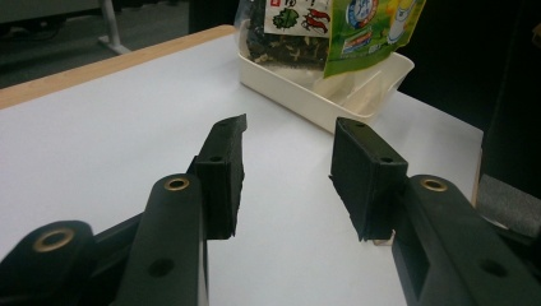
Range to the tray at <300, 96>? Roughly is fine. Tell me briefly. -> I'd say 382 millimeters.
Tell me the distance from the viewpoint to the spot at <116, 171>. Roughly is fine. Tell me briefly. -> The camera is 289 millimeters from the spot at <116, 171>.
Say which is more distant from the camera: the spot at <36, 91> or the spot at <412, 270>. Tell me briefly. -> The spot at <36, 91> sits farther back.
